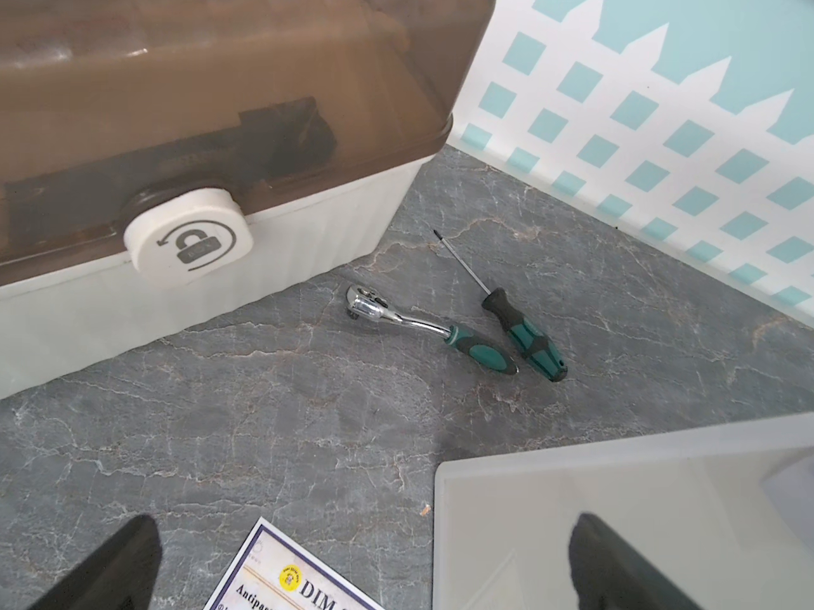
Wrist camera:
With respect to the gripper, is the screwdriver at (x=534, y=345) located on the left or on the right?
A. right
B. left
A
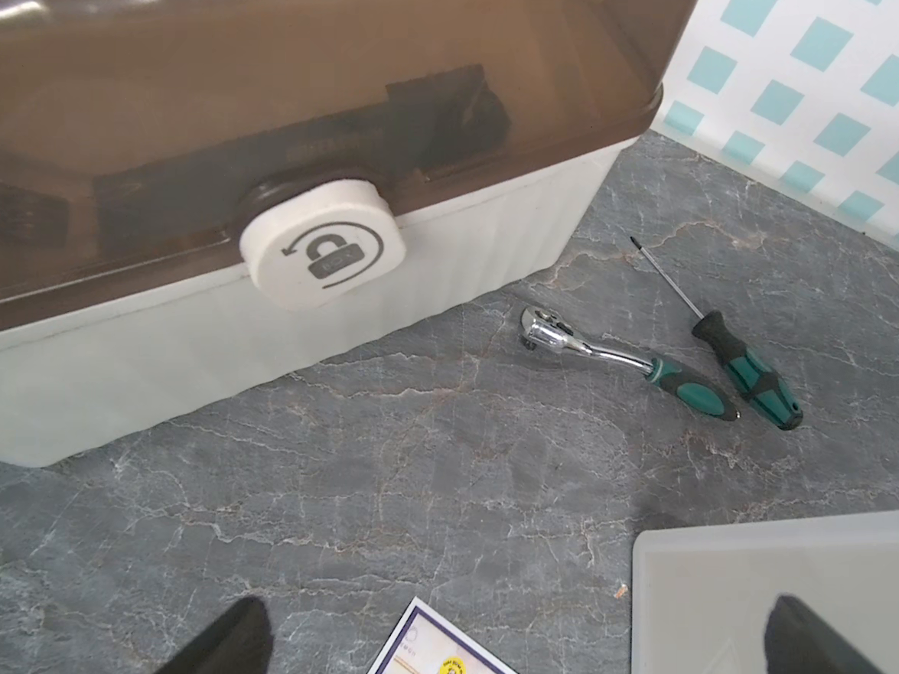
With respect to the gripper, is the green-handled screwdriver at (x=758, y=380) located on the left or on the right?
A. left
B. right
B
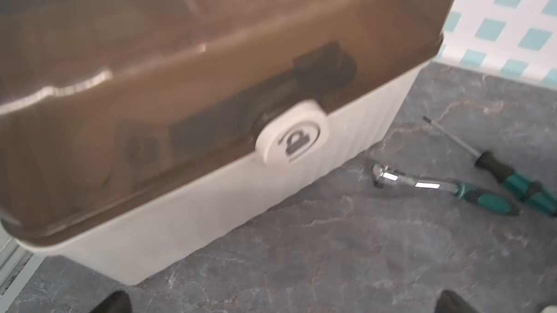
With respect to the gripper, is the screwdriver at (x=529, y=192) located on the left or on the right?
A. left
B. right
B
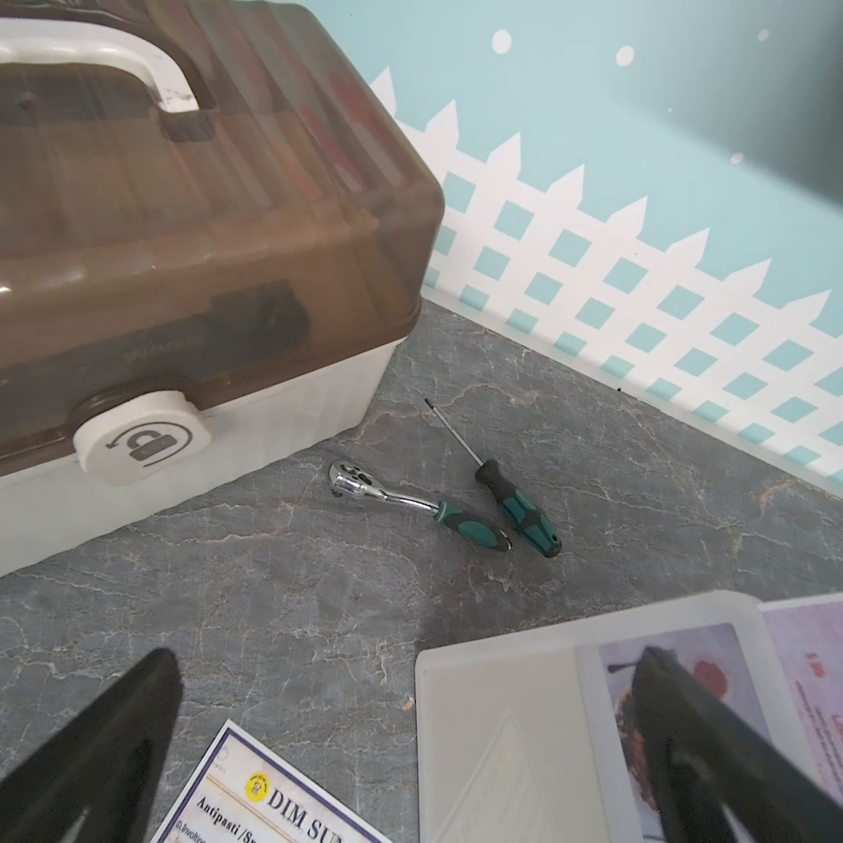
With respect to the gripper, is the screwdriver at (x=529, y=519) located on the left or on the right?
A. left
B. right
B
